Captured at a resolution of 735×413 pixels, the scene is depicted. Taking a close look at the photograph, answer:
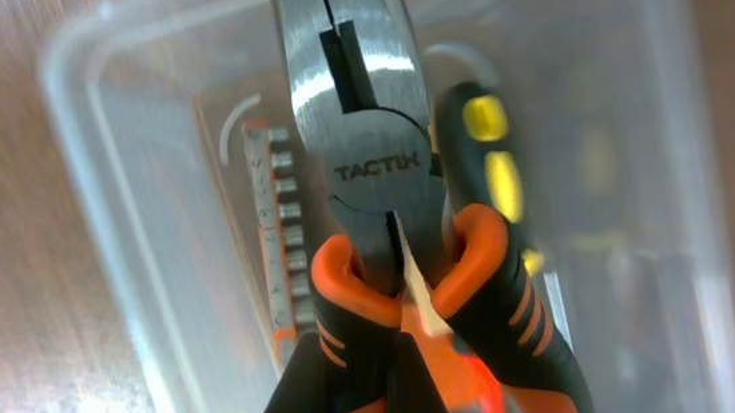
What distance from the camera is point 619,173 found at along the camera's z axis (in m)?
0.244

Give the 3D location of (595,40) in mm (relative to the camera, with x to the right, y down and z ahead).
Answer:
(121, -88, 232)

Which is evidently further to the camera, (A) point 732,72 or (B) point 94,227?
(A) point 732,72

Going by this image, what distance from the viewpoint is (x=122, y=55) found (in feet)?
0.688

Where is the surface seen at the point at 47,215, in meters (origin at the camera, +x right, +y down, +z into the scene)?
(-0.166, 0.005, 0.217)

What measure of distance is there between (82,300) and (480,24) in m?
0.255

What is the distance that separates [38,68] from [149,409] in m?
0.189

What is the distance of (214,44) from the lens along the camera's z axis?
0.700 ft

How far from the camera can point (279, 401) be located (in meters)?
0.065

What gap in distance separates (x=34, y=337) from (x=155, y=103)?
14.2 centimetres

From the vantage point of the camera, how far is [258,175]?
22.0 cm

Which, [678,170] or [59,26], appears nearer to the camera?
[59,26]

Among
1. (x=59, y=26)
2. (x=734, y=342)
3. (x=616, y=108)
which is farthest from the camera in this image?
(x=734, y=342)

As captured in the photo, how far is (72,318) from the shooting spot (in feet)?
0.740

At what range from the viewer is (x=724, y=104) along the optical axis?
245mm

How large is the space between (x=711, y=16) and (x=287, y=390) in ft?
0.961

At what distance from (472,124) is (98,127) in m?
0.186

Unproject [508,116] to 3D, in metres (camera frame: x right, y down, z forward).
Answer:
(0.075, -0.048, 0.232)

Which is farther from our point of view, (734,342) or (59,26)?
(734,342)

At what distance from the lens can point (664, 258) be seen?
254mm

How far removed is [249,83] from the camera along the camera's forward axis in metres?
0.218

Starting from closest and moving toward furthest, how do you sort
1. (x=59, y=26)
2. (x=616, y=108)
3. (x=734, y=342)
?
1. (x=59, y=26)
2. (x=616, y=108)
3. (x=734, y=342)
